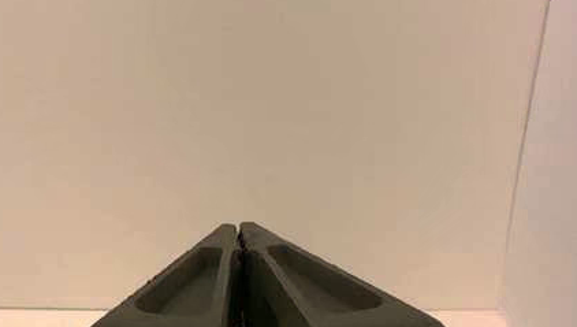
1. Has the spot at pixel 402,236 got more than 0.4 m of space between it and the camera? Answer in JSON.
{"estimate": true}
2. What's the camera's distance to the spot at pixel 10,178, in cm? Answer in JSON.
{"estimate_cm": 50.0}
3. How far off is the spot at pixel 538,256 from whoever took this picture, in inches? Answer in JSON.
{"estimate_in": 21.2}
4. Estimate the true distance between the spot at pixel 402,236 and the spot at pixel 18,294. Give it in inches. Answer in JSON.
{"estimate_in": 14.9}
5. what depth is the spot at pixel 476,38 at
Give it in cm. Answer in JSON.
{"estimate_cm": 50.6}
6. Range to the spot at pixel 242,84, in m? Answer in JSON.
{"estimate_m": 0.492}
